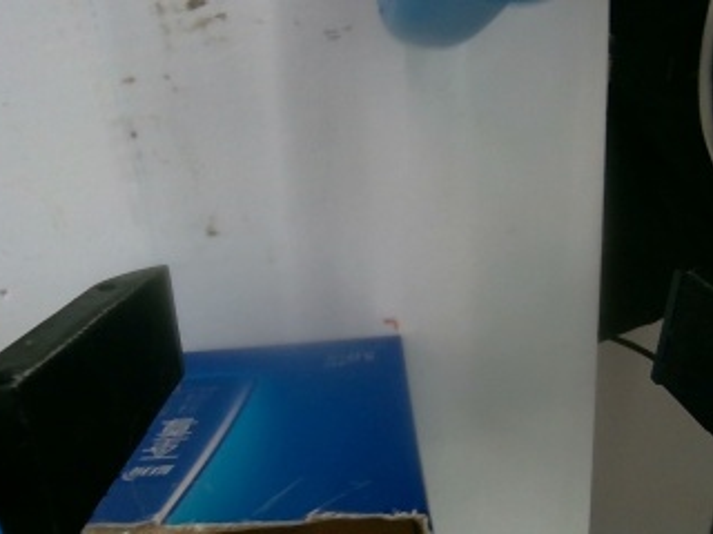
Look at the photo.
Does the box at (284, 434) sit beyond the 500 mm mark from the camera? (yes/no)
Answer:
no
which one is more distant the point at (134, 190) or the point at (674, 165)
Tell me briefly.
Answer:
My answer is the point at (674, 165).
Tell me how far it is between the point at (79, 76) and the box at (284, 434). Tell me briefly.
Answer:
That's roughly 242 mm.
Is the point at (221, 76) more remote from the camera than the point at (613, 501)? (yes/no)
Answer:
no
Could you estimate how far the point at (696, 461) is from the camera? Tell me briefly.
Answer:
1166 mm or so.
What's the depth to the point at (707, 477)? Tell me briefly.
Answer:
It's 1180 mm away.
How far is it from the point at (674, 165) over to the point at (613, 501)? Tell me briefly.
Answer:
Around 1119 mm.
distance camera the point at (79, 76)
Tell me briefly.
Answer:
Depth: 292 mm.
